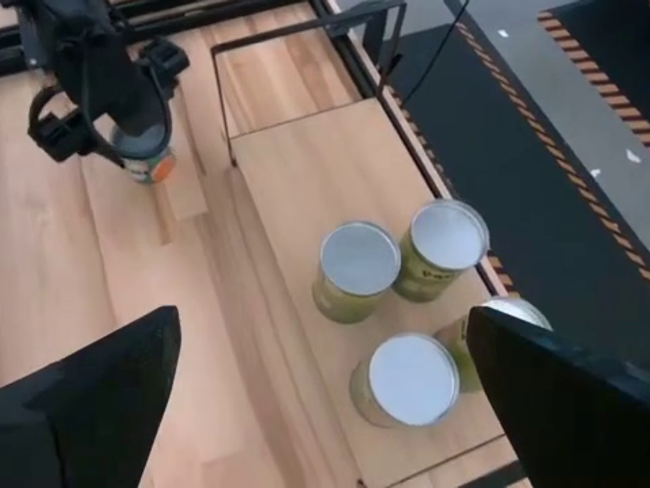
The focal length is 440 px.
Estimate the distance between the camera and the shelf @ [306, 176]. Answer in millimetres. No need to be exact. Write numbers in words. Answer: five hundred seventeen millimetres
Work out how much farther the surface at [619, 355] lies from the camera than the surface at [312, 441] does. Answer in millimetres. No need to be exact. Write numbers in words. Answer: nine hundred sixty-nine millimetres
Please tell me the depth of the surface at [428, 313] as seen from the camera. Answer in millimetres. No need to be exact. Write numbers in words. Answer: four hundred sixty-two millimetres
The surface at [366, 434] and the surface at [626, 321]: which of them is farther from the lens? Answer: the surface at [626, 321]
